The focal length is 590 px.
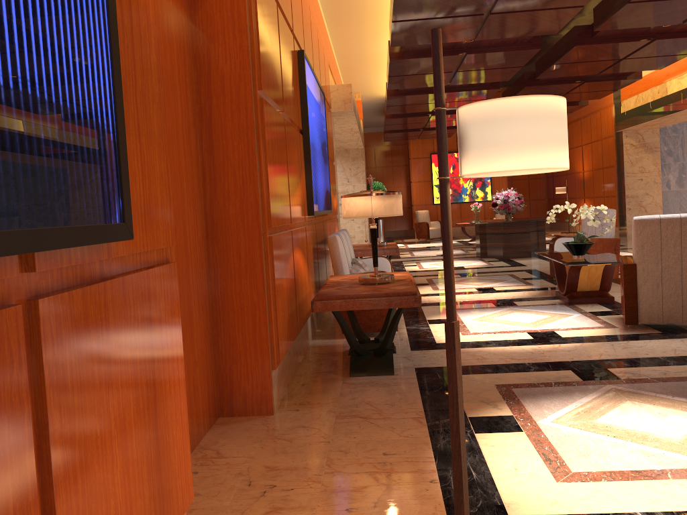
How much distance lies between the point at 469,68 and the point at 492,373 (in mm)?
6560

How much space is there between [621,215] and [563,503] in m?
14.9

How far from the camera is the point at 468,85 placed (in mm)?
11326

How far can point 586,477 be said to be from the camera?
8.07ft

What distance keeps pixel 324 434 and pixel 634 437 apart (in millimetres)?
1513

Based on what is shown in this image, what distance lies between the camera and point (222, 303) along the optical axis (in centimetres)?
345

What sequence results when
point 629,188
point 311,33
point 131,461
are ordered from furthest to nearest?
1. point 629,188
2. point 311,33
3. point 131,461

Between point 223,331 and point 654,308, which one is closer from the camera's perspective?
point 223,331

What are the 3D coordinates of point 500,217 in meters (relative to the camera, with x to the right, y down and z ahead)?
(5.18, -0.53, 19.58)

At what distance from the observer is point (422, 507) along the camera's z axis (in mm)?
2302

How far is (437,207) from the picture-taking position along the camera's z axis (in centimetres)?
2026

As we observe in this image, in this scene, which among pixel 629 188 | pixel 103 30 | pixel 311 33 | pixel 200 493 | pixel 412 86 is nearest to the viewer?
pixel 103 30

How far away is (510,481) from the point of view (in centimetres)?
247

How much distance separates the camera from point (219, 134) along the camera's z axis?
11.2ft

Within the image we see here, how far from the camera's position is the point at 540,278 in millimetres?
8559

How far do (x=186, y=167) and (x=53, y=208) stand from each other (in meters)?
2.14

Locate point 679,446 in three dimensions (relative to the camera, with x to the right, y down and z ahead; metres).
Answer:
(1.52, 0.97, 2.70)

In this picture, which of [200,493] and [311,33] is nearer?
[200,493]

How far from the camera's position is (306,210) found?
517 centimetres

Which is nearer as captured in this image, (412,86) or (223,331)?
(223,331)

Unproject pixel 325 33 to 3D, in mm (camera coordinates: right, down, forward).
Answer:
(-278, -3019, 8945)

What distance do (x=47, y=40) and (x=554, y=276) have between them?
8.01 meters

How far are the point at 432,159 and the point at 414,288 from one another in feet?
54.3
